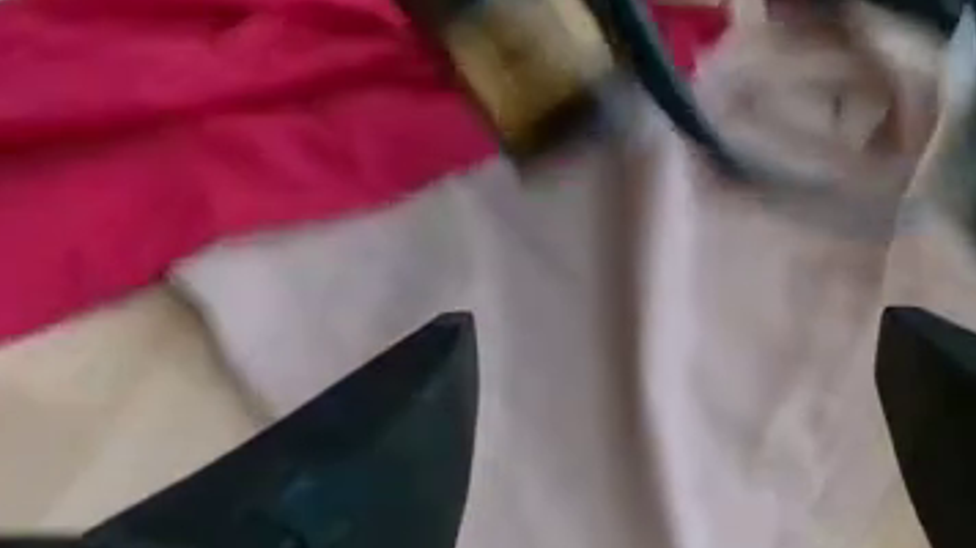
Prompt: Does aligning the hand with the tan cloth seen at <686, 469> involve moving right? Return a boolean.
Response: True

Prompt: Teleop check: in the wrist view, should I jog up or down to line up with the tan cloth seen at <686, 469>, and how far? Reply in plain English.
Response: Offset is 12.2 cm down.

Prompt: Forward gap along the gripper's pointing direction between gripper tips and the tan cloth seen at <686, 469>? Reply in plain English.
Response: Estimated 14.2 cm.

